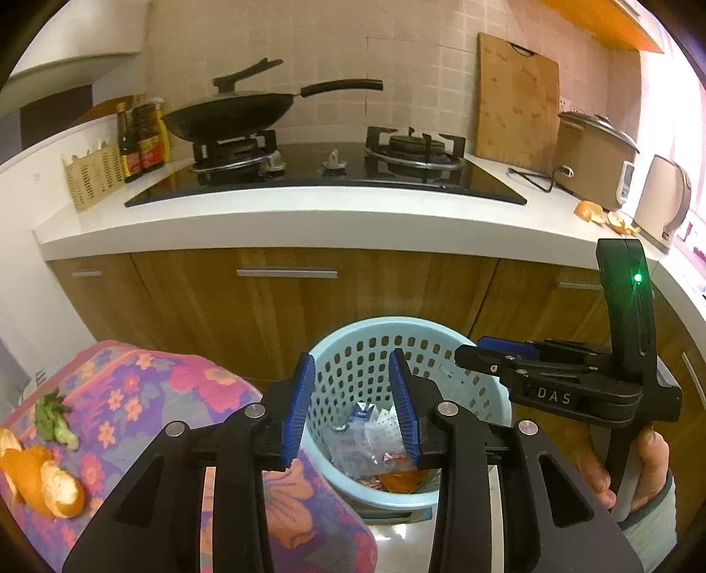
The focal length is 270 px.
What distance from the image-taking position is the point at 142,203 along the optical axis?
0.365 m

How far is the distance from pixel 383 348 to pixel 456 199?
0.825 feet

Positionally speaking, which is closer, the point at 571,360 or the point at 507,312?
the point at 571,360

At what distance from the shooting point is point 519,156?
0.679 metres

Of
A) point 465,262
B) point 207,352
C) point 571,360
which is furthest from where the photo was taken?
point 207,352

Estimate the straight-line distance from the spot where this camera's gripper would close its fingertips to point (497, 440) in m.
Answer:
0.080

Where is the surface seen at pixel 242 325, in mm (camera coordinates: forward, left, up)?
(452, 197, -60)

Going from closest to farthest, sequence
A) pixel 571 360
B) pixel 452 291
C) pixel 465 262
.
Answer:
pixel 571 360 < pixel 465 262 < pixel 452 291

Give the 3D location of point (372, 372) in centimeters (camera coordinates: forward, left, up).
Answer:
(44.8, -3.2, -13.7)

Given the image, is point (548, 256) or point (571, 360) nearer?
point (571, 360)

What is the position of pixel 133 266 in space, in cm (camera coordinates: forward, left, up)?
(36.9, 39.6, 4.5)

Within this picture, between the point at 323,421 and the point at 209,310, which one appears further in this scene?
the point at 209,310

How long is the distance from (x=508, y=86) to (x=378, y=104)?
0.429 meters

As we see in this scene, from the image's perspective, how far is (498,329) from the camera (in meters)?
0.441

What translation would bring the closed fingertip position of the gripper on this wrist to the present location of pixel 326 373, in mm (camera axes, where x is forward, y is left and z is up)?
(242, 37, -81)

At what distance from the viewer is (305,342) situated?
47.1 cm

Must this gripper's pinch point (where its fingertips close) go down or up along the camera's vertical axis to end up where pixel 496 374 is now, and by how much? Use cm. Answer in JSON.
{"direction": "down", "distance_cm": 2.2}

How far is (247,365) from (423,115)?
0.847m

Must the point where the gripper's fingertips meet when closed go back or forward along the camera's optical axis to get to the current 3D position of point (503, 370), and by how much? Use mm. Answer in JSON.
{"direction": "forward", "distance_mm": 22}

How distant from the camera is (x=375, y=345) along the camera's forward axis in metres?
0.417

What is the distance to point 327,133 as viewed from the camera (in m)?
0.744

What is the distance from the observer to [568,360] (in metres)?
0.162

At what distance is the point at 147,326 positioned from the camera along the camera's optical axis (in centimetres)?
47.2

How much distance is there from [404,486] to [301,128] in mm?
951

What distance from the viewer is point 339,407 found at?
438 millimetres

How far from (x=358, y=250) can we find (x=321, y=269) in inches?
2.20

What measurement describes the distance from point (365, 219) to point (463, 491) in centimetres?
28.6
